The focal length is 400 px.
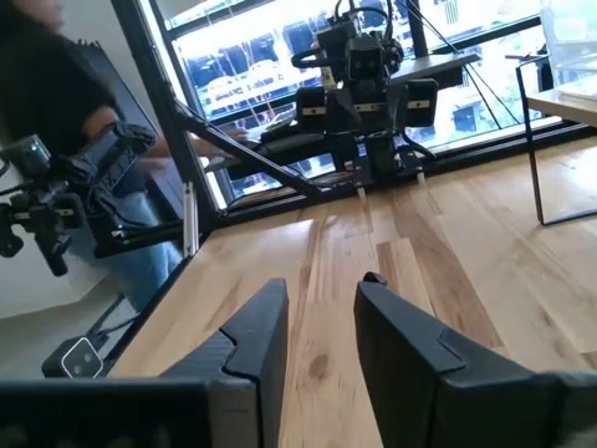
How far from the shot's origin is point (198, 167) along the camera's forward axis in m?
0.77

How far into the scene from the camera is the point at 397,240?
54.0cm

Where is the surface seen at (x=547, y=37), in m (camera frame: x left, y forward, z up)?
(-0.237, 0.391, 0.177)

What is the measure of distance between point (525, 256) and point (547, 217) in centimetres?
9.1

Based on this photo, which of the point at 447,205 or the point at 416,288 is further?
the point at 447,205

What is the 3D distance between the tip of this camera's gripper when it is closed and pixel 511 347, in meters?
0.28

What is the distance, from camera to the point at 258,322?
0.251ft

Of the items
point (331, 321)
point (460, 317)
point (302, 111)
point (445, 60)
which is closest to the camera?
point (460, 317)

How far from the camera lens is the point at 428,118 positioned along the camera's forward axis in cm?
57.5

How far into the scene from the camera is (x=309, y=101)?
21.74 inches

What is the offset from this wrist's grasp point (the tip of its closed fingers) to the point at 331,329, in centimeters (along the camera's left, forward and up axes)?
(-2.6, 29.9, -8.7)

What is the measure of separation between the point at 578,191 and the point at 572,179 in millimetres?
42

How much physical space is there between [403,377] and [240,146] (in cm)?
73.1

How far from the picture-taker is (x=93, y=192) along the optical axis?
799mm

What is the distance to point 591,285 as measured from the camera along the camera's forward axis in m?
0.36

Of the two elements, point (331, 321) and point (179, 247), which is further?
point (179, 247)

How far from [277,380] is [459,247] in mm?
447

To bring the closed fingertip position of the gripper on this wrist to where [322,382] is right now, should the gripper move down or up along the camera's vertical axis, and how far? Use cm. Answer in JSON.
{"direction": "down", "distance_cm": 11.5}

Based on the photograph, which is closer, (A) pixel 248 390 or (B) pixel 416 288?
(A) pixel 248 390

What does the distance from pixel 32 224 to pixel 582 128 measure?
926 mm

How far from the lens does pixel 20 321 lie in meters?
2.83

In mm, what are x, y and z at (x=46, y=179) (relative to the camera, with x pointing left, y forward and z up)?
(469, 733, 82)

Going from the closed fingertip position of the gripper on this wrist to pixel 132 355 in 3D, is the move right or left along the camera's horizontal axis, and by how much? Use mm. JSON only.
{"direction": "left", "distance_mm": 202}

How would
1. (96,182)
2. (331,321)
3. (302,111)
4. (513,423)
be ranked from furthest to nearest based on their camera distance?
(96,182)
(302,111)
(331,321)
(513,423)

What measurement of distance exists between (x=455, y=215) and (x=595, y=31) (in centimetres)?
27.7

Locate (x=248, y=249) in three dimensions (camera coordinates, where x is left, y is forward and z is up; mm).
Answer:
(83, 663, -42)

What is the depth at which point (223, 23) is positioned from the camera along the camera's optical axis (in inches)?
103.81
